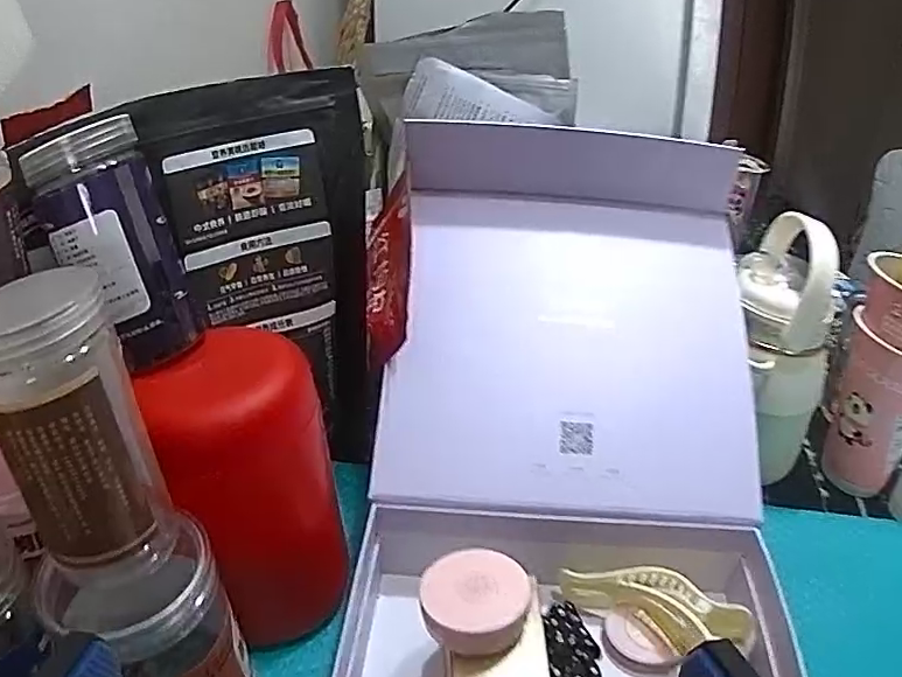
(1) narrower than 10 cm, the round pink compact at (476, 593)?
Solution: yes
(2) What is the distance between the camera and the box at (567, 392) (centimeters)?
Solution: 40.5 cm
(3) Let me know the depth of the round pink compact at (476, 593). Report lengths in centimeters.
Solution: 31.4 cm
